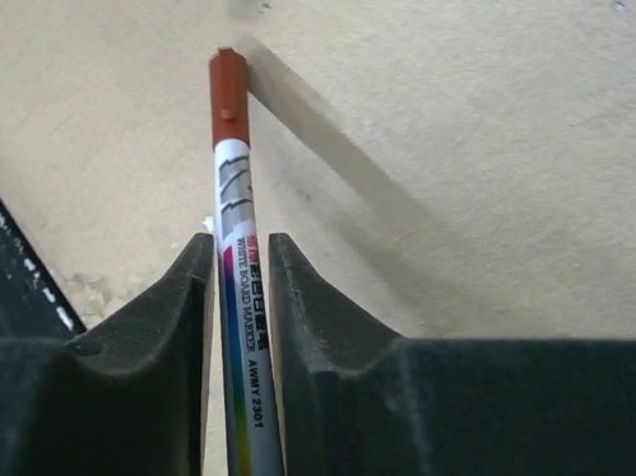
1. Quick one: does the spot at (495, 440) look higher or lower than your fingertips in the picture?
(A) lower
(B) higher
A
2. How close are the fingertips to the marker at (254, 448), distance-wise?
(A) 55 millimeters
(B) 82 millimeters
A
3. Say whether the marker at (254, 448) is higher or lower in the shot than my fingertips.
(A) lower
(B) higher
A
